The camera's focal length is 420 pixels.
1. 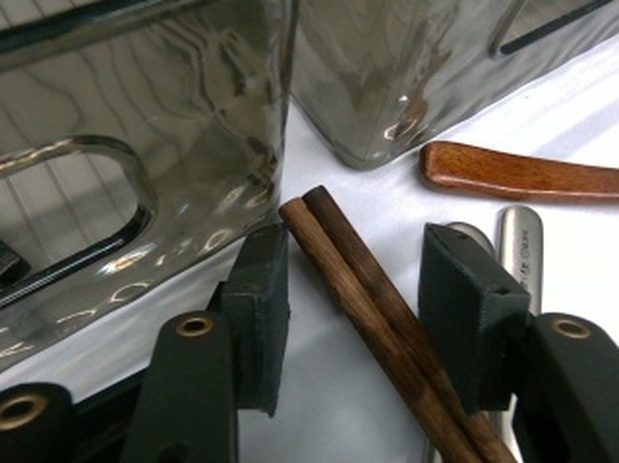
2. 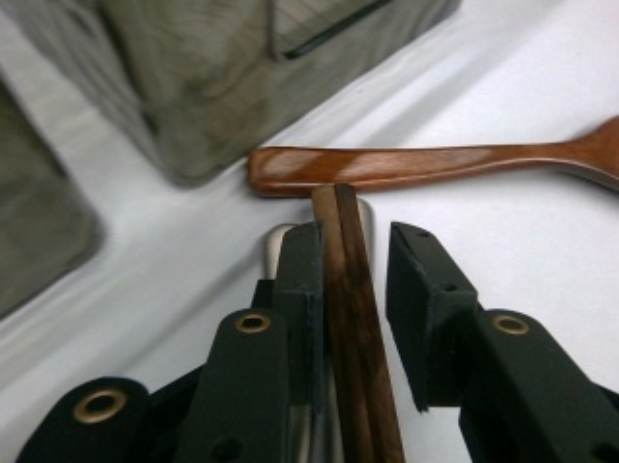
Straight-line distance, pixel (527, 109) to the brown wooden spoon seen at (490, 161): 4.3cm.
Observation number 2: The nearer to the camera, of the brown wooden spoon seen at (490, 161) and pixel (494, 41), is the brown wooden spoon seen at (490, 161).
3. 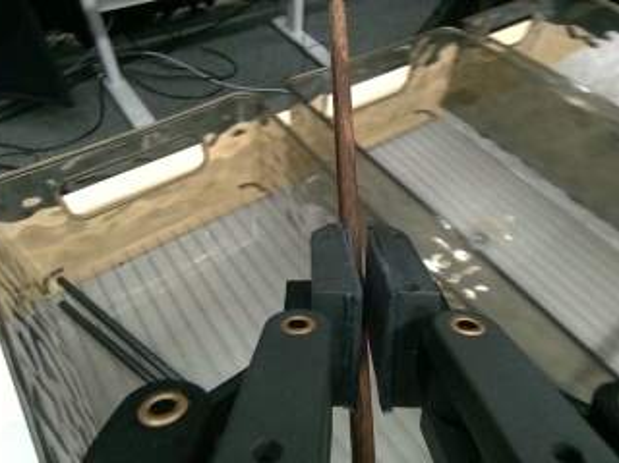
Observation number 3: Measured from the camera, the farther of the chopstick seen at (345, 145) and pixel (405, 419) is pixel (405, 419).
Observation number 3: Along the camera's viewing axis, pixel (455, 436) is 6.5cm out.
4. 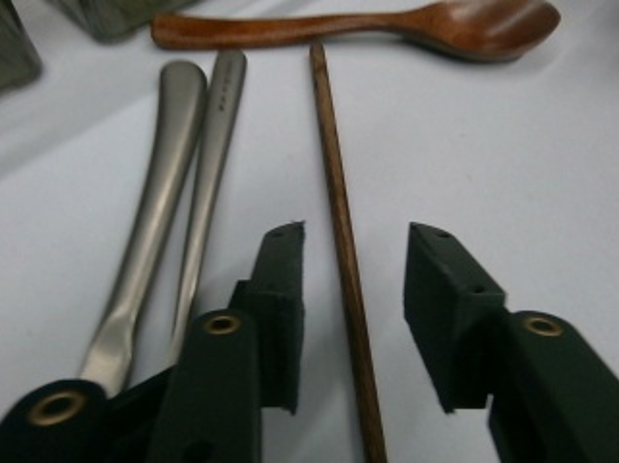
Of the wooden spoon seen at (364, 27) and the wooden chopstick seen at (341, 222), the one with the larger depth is the wooden spoon.
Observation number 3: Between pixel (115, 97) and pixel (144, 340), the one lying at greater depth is pixel (115, 97).
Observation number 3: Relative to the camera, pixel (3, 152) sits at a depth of 127.6cm.
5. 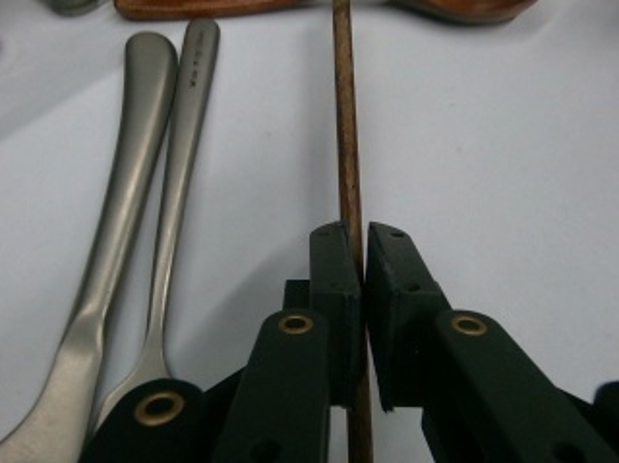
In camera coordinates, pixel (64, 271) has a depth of 12.2cm.
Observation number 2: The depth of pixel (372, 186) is 13.2cm.
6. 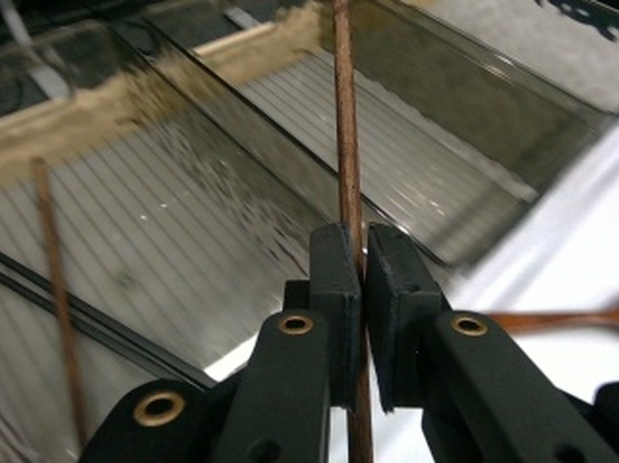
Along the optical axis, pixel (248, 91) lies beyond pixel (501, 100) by 6.6cm.
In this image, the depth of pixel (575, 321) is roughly 24.1cm.
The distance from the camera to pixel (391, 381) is 8.0cm.
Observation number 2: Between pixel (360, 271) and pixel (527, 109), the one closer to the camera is pixel (360, 271).
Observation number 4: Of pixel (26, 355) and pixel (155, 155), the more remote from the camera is pixel (155, 155).
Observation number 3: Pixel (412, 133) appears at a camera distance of 35.1cm.
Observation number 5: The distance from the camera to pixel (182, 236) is 12.9cm.
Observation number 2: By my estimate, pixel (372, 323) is 8.5cm from the camera.
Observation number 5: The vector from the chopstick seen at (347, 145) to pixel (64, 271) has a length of 8.8cm.
